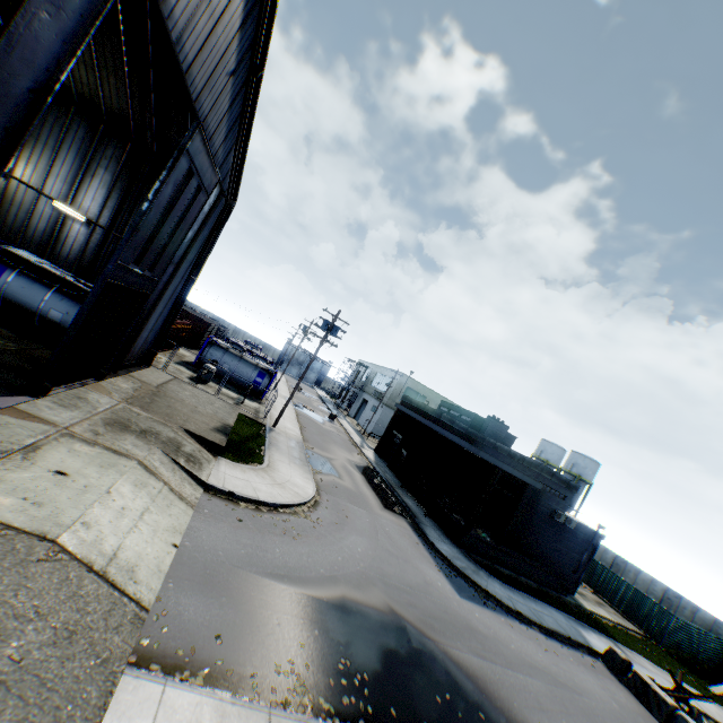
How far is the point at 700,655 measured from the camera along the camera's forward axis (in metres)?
27.0

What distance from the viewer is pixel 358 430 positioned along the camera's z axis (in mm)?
49688

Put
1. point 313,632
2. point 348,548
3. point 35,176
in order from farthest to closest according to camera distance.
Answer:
point 35,176, point 348,548, point 313,632

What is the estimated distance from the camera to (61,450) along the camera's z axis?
970 centimetres

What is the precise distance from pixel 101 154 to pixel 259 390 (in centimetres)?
2043

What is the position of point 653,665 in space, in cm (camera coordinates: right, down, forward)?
(1665, 1736, 2061)

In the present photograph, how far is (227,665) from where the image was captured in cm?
718

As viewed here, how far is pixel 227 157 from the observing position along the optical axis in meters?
16.7

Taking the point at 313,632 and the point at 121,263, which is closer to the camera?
the point at 313,632

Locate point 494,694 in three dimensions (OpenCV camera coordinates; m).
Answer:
(3.97, 9.95, 10.81)

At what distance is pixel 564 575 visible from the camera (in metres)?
26.0

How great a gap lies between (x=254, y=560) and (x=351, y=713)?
459 cm

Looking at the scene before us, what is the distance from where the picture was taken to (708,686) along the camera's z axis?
22453 mm

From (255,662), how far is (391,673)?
390cm

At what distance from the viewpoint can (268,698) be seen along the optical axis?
6.98 meters

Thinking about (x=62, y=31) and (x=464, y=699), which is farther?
(x=464, y=699)

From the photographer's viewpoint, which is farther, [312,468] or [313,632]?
[312,468]

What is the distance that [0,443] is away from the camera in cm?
870

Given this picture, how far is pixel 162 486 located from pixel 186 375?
1800cm

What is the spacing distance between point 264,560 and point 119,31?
832 inches

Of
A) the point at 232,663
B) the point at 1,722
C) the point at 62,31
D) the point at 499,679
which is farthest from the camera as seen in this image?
the point at 499,679

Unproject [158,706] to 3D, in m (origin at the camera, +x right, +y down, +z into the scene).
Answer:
(-3.19, 5.43, 5.69)

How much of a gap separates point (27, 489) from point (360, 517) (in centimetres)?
1432
